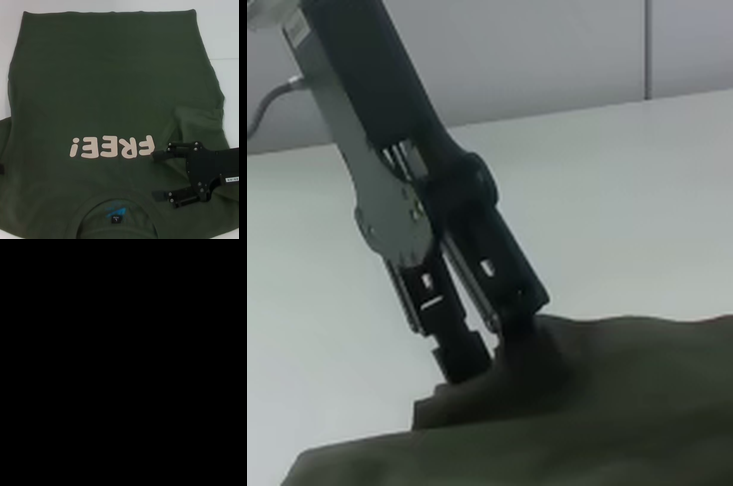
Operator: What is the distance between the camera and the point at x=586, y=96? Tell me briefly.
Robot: About 0.874 m.
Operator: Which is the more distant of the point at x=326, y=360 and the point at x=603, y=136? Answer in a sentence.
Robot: The point at x=603, y=136 is farther.
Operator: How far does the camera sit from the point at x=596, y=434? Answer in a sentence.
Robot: It's 0.504 m away.
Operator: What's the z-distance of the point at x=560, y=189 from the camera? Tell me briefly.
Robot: About 0.725 m.
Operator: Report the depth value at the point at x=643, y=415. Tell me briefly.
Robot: 0.511 m or so.
